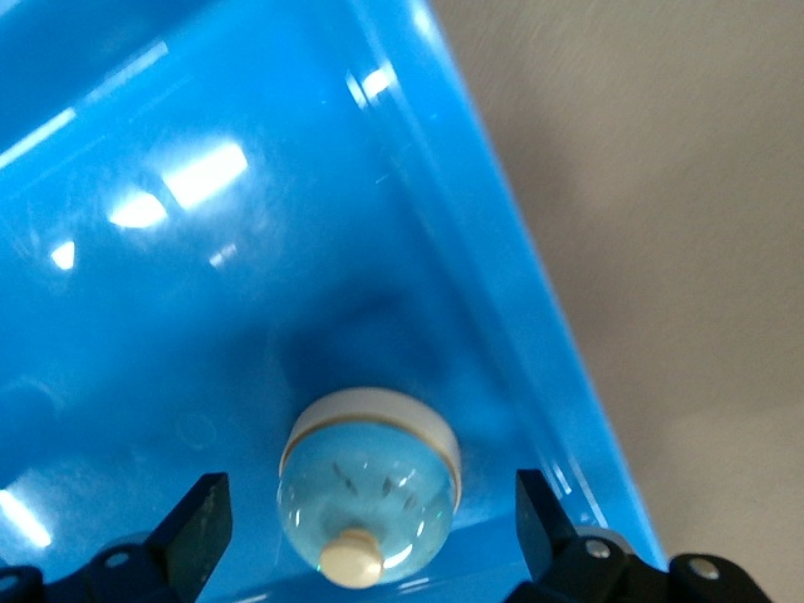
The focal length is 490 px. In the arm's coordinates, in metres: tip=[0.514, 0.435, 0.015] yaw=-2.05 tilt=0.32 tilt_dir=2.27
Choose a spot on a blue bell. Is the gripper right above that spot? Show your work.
Blue bell: at (366, 484)
Going straight down, the gripper lands at: (372, 480)
Gap right in the picture ≈ 0.001 m
Gap up in the picture ≈ 0.013 m
Picture right, in the arm's axes = (cos(yaw), sin(yaw)) = (cos(-2.05), sin(-2.05)) = (-0.461, -0.887)
Picture up, in the arm's axes = (-sin(yaw), cos(yaw)) = (0.887, -0.461)
Move = gap right × picture right + gap up × picture up = 0.001 × (-0.461, -0.887) + 0.013 × (0.887, -0.461) = (0.011, -0.007) m
New position = tip + move = (0.514, 0.435) + (0.011, -0.007) = (0.525, 0.428) m
Length of the move = √(0.011² + (-0.007)²) = 0.013 m
Lined up (within 0.02 m)? 0.013 < 0.02, so yes
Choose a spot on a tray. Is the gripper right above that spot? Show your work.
Tray: at (189, 315)
Going straight down, the gripper lands at: (372, 480)
Gap right in the picture ≈ -0.063 m
Gap up in the picture ≈ 0.053 m
Picture right, in the arm's axes = (cos(yaw), sin(yaw)) = (cos(-2.05), sin(-2.05)) = (-0.461, -0.887)
Picture up, in the arm's axes = (-sin(yaw), cos(yaw)) = (0.887, -0.461)
Move = gap right × picture right + gap up × picture up = -0.063 × (-0.461, -0.887) + 0.053 × (0.887, -0.461) = (0.076, 0.031) m
New position = tip + move = (0.514, 0.435) + (0.076, 0.031) = (0.590, 0.466) m
Length of the move = √(0.076² + 0.031²) = 0.082 m
Lined up (within 0.02 m)? 0.082 ≥ 0.02, so no
